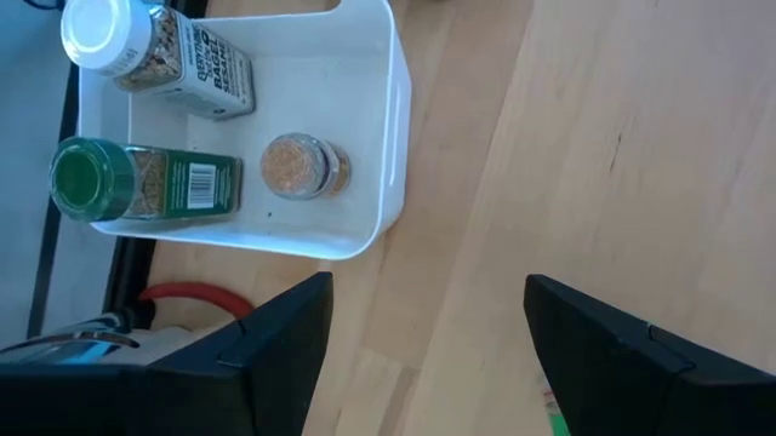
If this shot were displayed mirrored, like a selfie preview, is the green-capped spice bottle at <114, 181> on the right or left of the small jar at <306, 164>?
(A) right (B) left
A
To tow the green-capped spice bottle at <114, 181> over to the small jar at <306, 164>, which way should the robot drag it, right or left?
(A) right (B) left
A
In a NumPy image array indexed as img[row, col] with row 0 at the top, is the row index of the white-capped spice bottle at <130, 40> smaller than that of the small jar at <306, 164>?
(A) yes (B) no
A
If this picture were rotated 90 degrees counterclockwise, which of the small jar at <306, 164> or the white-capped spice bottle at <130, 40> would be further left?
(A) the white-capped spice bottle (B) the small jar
A
